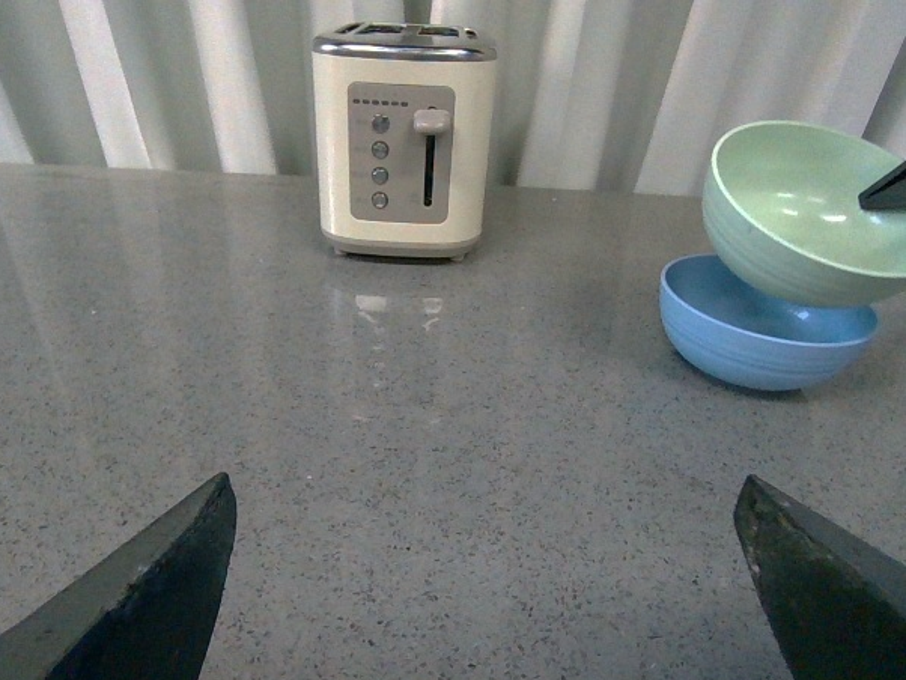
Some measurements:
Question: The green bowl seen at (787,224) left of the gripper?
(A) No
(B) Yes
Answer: (A) No

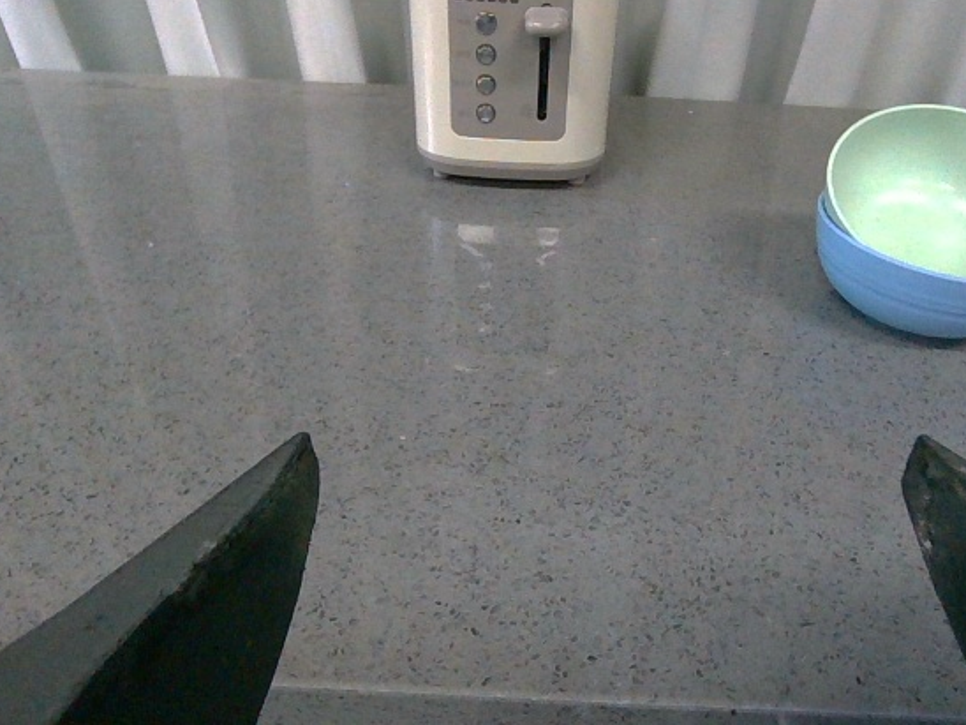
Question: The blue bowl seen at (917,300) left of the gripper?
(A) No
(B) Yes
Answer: (A) No

